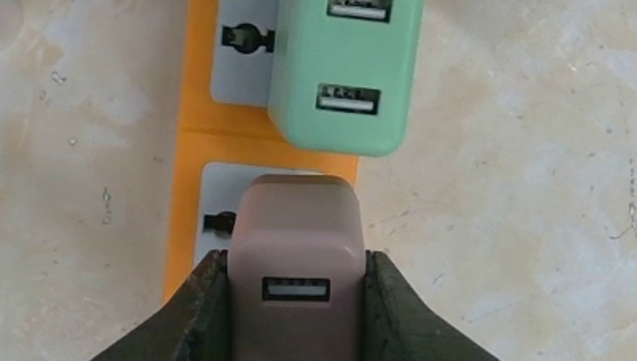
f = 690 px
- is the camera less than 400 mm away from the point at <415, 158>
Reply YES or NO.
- YES
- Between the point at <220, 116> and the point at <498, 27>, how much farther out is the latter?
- 36 mm behind.
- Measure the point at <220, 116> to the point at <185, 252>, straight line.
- Straight line: 38 mm.
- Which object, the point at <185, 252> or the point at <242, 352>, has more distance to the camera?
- Probably the point at <185, 252>.
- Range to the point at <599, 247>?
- 233 mm, roughly.
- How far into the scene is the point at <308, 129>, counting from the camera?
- The depth is 135 mm.
